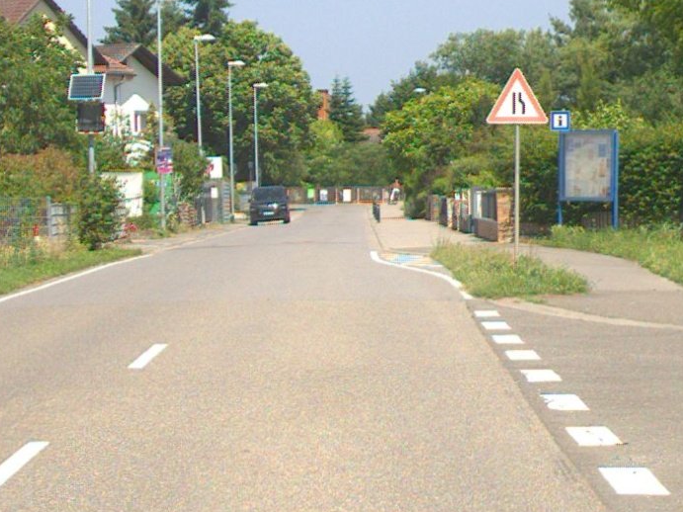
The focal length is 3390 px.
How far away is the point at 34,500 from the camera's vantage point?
51.6 ft

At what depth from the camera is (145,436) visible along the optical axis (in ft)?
65.0

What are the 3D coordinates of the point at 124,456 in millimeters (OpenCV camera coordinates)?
(-1170, 1071, 18283)

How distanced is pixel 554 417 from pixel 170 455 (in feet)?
11.7

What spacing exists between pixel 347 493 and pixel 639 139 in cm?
5620

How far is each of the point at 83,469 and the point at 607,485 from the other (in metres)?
2.76

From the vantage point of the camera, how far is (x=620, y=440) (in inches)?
766

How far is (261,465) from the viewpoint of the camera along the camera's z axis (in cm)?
1766

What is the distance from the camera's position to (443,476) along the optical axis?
677 inches

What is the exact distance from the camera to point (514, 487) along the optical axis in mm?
16567

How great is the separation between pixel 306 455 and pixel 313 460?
28 cm

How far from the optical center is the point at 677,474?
56.5ft

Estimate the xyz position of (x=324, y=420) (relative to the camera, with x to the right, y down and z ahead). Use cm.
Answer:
(-11, 101, 2084)

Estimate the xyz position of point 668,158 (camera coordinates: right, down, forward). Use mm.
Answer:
(7077, -2090, 73199)

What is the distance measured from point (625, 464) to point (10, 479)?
3280 mm

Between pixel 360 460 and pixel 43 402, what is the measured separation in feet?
16.9

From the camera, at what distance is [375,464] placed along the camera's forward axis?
1773 cm

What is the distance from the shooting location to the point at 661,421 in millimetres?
20941
